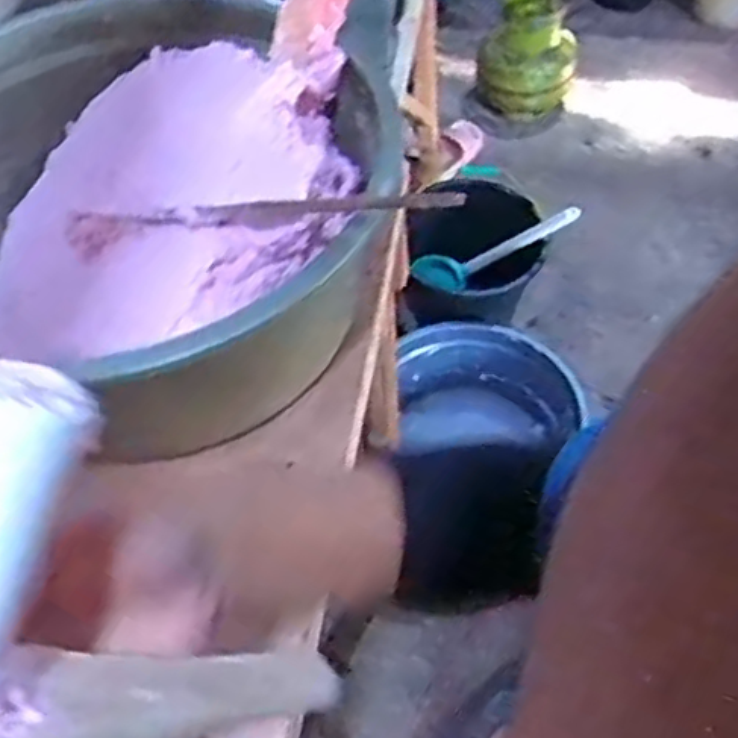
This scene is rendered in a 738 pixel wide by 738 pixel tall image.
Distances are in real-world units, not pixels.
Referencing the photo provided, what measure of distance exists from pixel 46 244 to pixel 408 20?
959mm

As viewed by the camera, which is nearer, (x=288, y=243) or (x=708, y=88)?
(x=288, y=243)

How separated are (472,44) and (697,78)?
0.506m

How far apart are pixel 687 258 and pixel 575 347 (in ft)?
0.901

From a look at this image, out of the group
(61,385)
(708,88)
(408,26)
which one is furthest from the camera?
(708,88)

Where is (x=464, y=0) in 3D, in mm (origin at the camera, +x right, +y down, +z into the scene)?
(220, -848, 1979)

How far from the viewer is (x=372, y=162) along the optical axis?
690 mm

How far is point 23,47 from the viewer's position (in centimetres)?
72.0

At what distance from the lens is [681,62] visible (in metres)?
1.820

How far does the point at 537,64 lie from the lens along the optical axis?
1820mm

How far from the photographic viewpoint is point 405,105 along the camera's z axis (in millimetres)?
1452

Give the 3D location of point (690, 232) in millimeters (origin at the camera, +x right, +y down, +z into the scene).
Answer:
(605, -257, 1629)

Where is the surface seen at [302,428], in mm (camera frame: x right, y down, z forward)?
(-50, 44, 648)

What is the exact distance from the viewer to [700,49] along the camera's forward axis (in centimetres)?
183.8

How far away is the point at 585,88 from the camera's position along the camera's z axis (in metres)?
1.857

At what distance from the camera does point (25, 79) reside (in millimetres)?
738

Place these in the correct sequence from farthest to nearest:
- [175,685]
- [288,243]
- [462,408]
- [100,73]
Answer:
[462,408], [100,73], [288,243], [175,685]

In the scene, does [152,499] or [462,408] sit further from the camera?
[462,408]

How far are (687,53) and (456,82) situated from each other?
49.6cm

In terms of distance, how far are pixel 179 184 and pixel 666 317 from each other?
1208 mm

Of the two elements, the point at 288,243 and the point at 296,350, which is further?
the point at 296,350

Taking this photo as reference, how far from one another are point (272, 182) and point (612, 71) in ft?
4.781

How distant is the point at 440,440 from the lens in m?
1.597
